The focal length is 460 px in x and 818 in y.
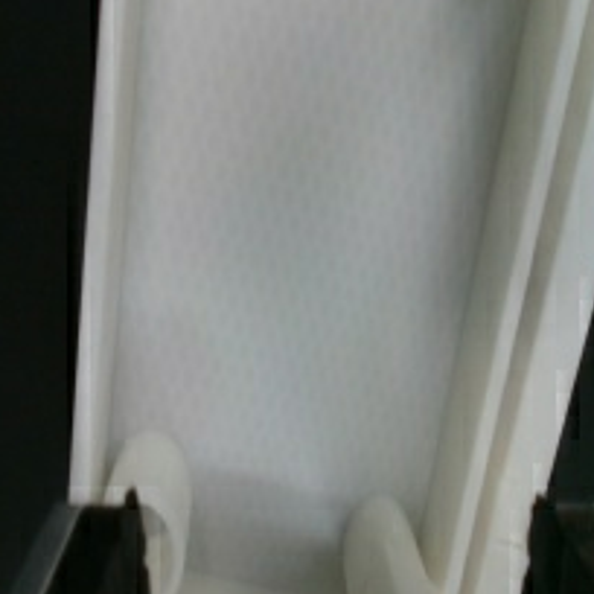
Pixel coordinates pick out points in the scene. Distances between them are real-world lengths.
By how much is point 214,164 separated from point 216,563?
9.9cm

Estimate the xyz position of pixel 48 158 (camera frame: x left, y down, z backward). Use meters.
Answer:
(0.091, -0.029, -0.171)

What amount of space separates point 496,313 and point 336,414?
0.07 metres

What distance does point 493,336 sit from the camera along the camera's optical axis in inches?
6.94

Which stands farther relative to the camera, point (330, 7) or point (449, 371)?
point (449, 371)

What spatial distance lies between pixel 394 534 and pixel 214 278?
0.10m

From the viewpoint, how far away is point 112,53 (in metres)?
0.15

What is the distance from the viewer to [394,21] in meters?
0.17

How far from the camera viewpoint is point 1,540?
19.8 cm

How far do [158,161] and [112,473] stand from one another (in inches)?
2.87

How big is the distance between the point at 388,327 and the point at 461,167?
4.7 centimetres

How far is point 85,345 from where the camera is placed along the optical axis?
0.17m

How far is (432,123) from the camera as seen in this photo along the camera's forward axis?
18.1 centimetres

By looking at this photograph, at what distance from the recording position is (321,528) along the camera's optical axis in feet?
0.68

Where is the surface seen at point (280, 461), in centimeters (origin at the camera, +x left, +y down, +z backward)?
(0.7, 4.0, -20.0)

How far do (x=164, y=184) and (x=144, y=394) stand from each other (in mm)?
49

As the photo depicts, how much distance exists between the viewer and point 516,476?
0.18m

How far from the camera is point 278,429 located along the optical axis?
197mm

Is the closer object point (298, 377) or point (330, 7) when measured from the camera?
point (330, 7)

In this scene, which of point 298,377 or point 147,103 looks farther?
point 298,377

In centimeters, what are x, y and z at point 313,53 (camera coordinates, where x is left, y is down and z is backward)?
(-0.6, -5.1, -17.2)
